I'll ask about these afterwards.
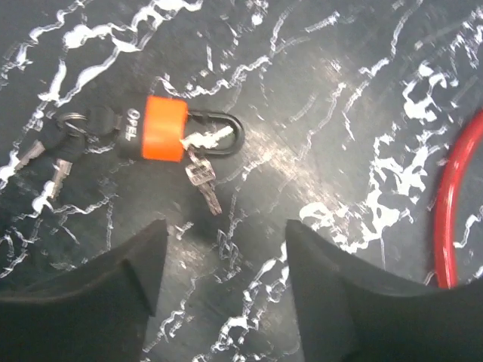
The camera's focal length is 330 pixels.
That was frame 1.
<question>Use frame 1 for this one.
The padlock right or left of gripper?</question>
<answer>left</answer>
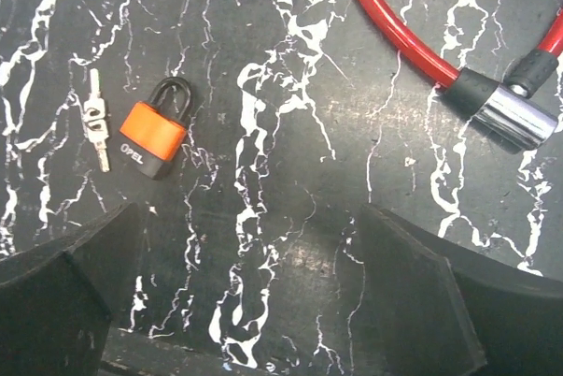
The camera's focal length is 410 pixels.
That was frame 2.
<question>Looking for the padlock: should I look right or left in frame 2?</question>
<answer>left</answer>
